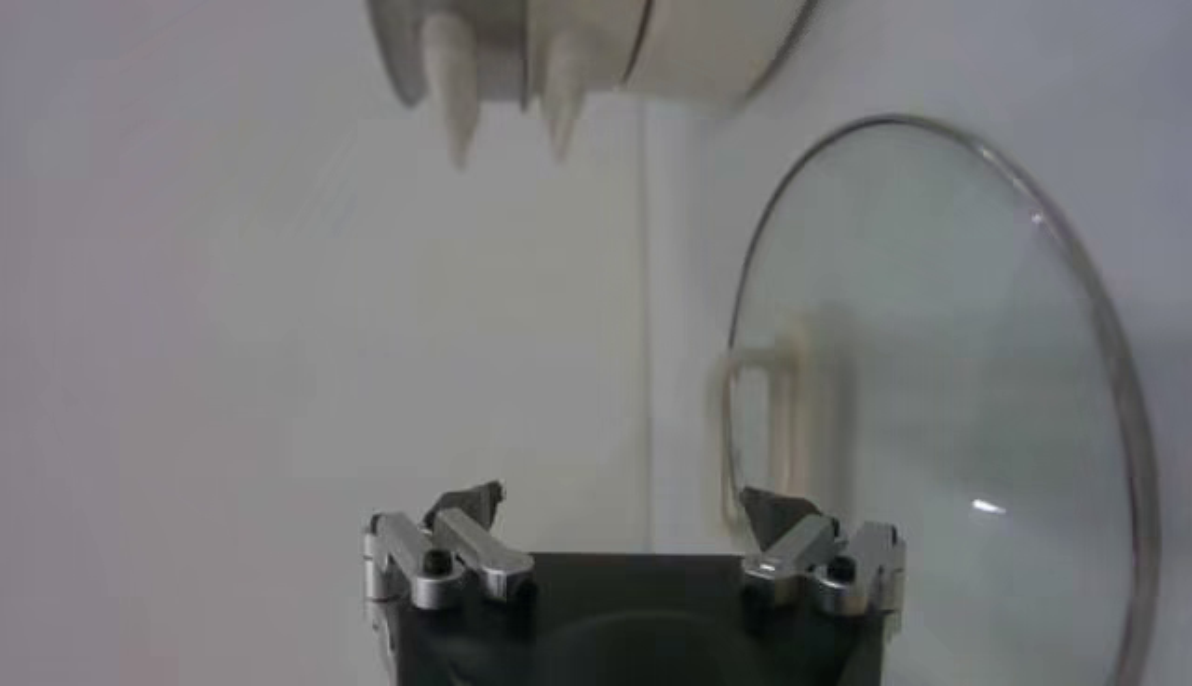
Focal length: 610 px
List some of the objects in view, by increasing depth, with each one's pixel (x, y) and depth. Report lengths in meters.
clear glass lid: [963, 381], 0.246 m
white cylindrical appliance: [464, 54], 0.291 m

